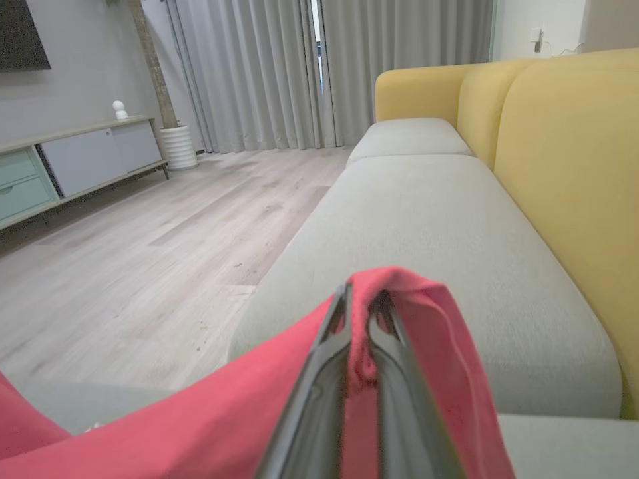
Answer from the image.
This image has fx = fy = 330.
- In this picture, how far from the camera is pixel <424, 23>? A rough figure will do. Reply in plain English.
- Roughly 2.9 m.
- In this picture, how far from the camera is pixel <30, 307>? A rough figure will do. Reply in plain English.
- Roughly 1.3 m.
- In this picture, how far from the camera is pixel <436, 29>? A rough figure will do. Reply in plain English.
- Roughly 2.8 m.
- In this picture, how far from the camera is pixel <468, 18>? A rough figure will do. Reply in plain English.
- Roughly 2.8 m.
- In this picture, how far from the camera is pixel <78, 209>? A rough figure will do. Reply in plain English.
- Roughly 2.4 m.
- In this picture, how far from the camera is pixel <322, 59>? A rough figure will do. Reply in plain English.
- Roughly 3.2 m.
